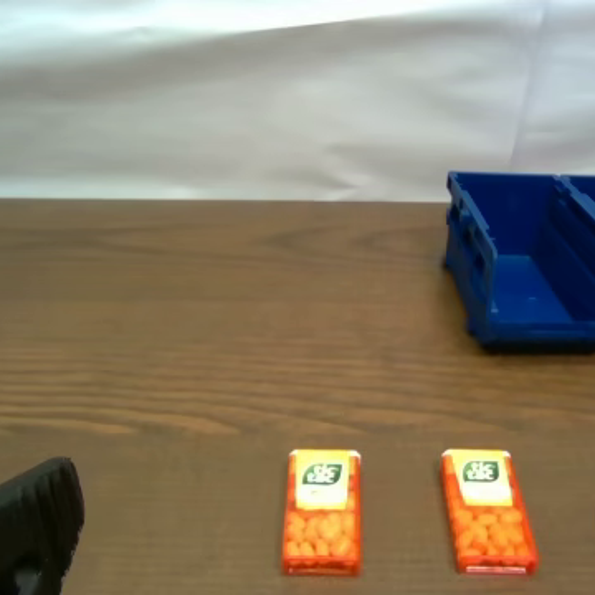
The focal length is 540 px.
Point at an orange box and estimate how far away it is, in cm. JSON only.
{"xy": [324, 506], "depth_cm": 26.5}
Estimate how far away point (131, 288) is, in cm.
45.0
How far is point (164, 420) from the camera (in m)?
0.33
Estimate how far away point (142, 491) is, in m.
0.28
